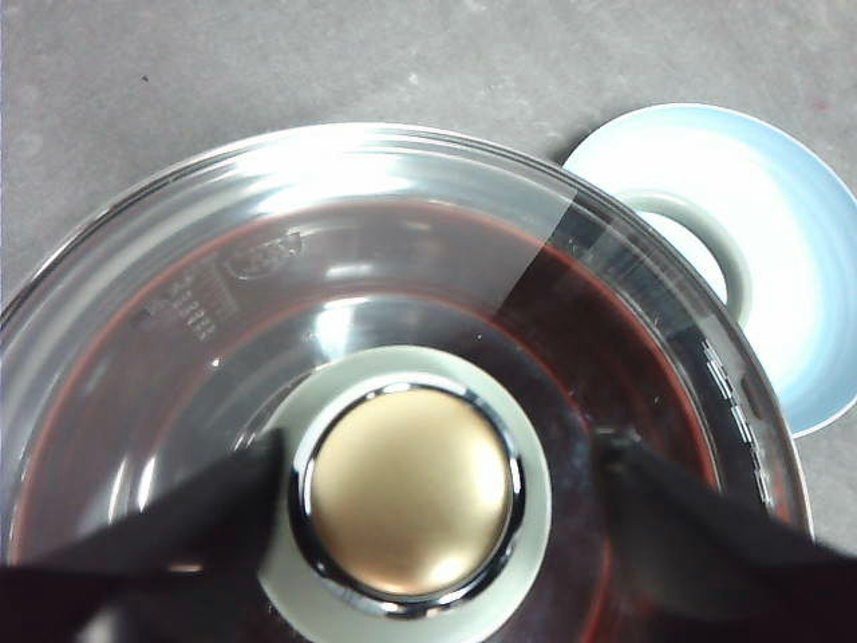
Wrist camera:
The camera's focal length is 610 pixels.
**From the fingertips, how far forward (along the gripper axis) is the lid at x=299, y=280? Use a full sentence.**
The forward offset of the lid at x=299, y=280 from the gripper's fingertips along the gripper's axis is 8.6 centimetres.

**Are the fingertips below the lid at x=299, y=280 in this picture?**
Yes.

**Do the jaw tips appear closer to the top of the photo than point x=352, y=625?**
Yes.

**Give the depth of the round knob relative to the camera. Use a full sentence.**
As far as I can tell, the round knob is 11.7 centimetres from the camera.

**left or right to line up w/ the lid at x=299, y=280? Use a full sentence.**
With respect to the fingers, the lid at x=299, y=280 is located on the left.

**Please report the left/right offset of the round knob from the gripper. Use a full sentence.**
Measured left/right from the fingertips, the round knob sits 0.5 centimetres to the left.

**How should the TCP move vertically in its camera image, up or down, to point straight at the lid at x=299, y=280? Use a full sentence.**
In the camera picture, the jaws need to travel toward the lid at x=299, y=280 by going up.

